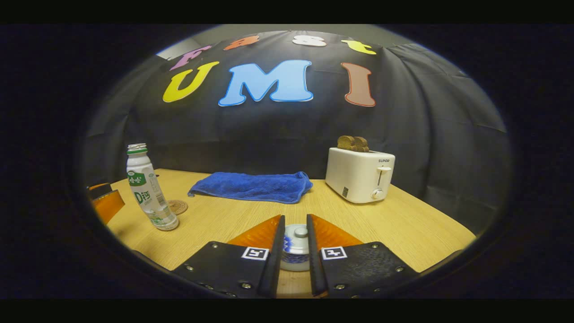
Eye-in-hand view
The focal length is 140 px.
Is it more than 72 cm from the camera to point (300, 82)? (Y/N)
N

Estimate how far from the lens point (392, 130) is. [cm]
approx. 42.6 cm

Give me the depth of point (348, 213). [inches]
approx. 11.4 in

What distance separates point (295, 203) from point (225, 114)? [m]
approx. 0.456 m

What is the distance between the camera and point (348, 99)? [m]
approx. 0.410 m

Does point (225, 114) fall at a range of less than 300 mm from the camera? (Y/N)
N

